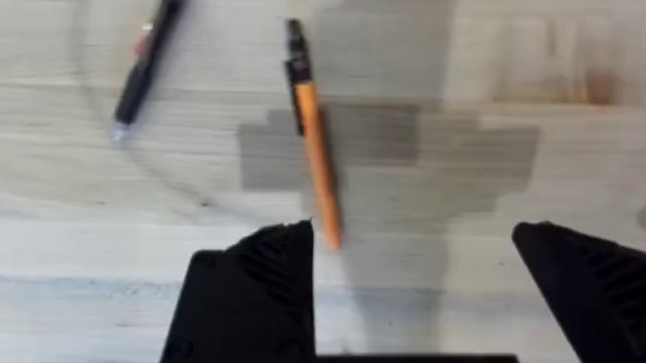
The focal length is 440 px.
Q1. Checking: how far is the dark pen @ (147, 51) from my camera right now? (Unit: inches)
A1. Approx. 9.5 inches.

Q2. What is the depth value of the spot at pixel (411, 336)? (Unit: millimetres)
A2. Approx. 336 millimetres.

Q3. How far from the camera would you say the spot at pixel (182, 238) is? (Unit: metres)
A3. Approx. 0.299 metres.

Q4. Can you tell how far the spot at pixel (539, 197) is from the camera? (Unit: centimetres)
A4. Approx. 29.1 centimetres.

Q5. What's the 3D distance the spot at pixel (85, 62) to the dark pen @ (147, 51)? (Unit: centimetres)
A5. Approx. 4.1 centimetres.

